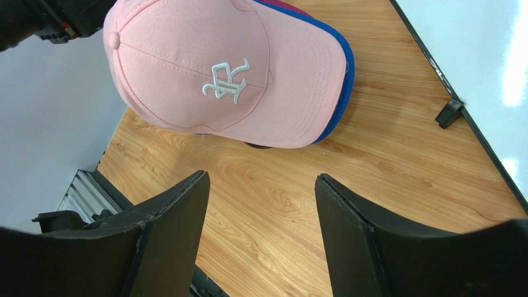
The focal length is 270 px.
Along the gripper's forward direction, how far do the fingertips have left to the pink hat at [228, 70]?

Approx. 13.3 cm.

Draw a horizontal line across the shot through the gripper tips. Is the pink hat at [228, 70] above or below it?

Above.

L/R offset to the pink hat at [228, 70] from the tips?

3.0 cm to the left.

